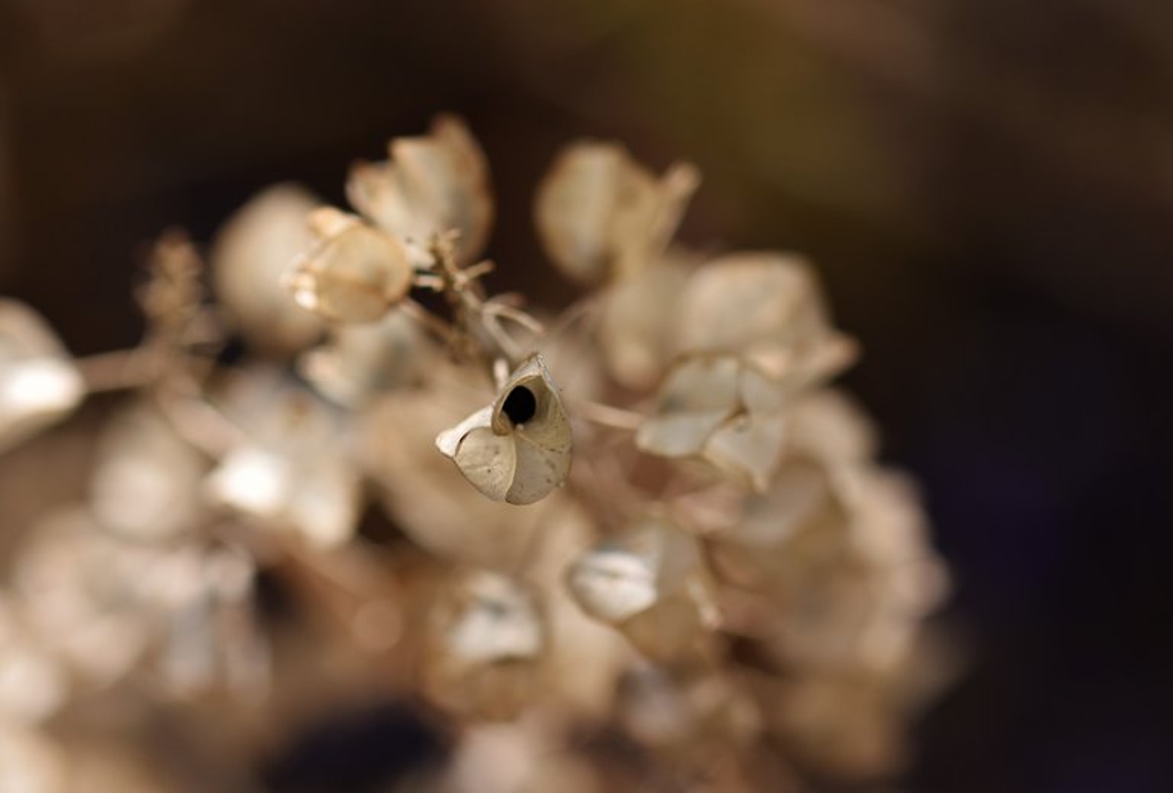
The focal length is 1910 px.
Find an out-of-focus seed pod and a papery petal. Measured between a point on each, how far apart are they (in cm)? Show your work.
Out-of-focus seed pod: at (608, 211), depth ≈ 14.0 cm
Papery petal: at (264, 268), depth ≈ 16.7 cm
Offset across the image ≈ 3.0 cm
Depth offset = 16.7 - 14.0 = 2.7 cm
Straight-line distance = √(offset across the image² + depth offset²) = √(3.0² + 2.7²) = 4.0 cm
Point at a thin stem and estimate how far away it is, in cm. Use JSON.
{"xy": [118, 370], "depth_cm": 17.3}
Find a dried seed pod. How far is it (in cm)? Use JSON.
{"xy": [762, 318], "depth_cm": 14.5}
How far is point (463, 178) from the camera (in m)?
0.133
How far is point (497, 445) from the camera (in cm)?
11.5
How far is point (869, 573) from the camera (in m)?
0.164
